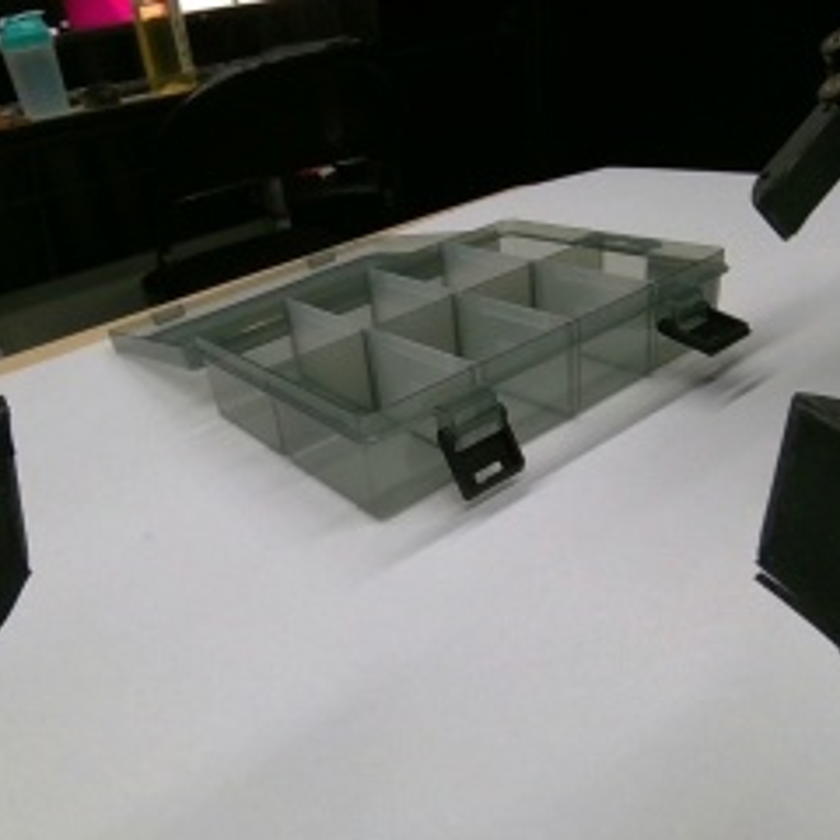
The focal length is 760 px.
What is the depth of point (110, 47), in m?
1.748
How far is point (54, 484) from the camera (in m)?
0.314
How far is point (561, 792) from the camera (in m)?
0.160
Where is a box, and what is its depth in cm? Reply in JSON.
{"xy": [404, 358], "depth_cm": 28.6}
